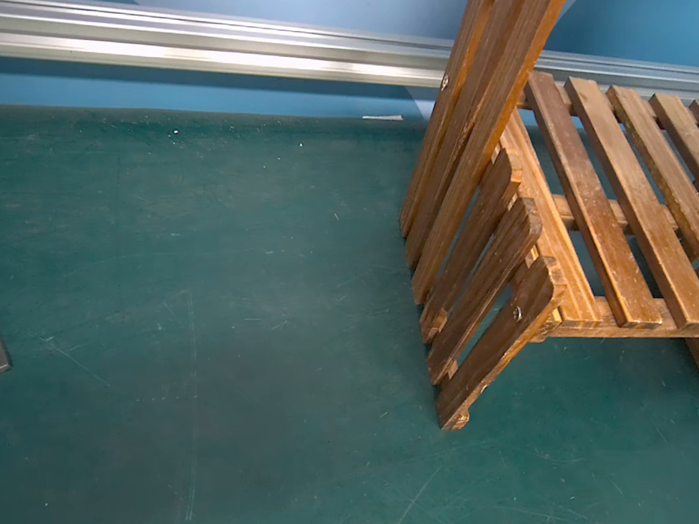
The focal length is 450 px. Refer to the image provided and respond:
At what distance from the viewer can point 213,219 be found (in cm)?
40.1

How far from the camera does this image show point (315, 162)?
46.3 centimetres

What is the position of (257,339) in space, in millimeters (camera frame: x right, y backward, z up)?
(-69, -344, -57)

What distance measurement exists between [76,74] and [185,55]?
9.9 cm

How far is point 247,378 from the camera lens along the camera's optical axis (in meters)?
0.33

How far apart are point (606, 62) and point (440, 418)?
457 millimetres

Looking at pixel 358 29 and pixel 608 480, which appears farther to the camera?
pixel 358 29

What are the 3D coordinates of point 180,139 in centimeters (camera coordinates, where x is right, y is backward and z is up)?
(-15.2, -44.6, 10.0)

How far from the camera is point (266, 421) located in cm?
30.9

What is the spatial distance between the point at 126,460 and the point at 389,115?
1.313ft

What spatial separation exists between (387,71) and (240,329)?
0.27m

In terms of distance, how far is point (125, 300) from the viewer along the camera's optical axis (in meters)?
0.34

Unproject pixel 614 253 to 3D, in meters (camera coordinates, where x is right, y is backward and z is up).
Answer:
(0.149, -0.246, 0.003)

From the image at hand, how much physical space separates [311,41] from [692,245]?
341 mm

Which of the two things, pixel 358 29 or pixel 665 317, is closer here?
pixel 665 317

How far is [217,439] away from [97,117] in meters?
0.30

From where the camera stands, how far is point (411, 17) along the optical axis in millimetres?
478

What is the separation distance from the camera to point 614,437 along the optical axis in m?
0.35

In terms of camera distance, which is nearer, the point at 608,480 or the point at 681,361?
the point at 608,480

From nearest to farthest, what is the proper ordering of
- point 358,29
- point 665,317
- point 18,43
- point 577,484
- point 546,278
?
1. point 546,278
2. point 665,317
3. point 577,484
4. point 18,43
5. point 358,29

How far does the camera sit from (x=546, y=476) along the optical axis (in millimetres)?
319

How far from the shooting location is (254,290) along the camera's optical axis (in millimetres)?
368

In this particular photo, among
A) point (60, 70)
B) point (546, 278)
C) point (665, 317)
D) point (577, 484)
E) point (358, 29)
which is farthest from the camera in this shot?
point (358, 29)
